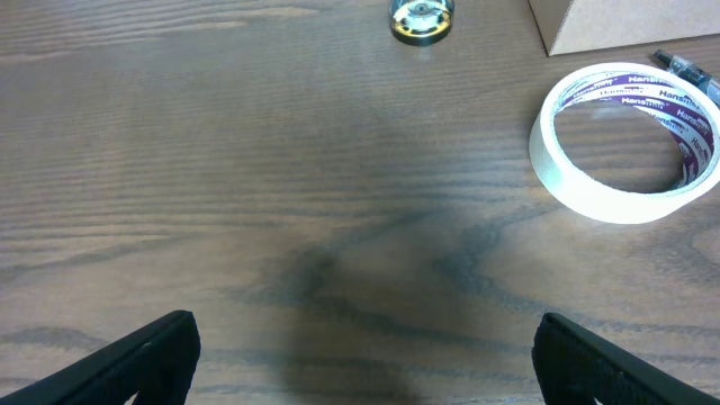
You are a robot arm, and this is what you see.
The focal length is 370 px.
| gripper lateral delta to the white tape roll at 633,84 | right 15.7 cm |
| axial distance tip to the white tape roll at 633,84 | 14.7 cm |
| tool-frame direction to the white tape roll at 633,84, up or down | up |
